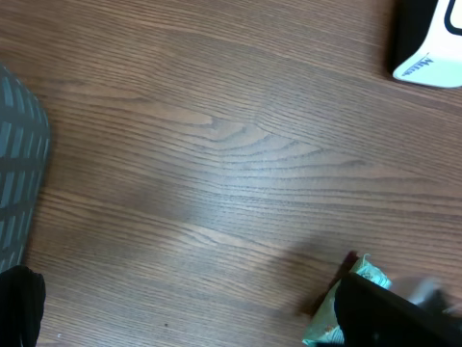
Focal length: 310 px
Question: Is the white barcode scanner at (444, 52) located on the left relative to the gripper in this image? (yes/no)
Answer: no

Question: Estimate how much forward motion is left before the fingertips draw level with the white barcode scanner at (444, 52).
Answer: About 258 mm.

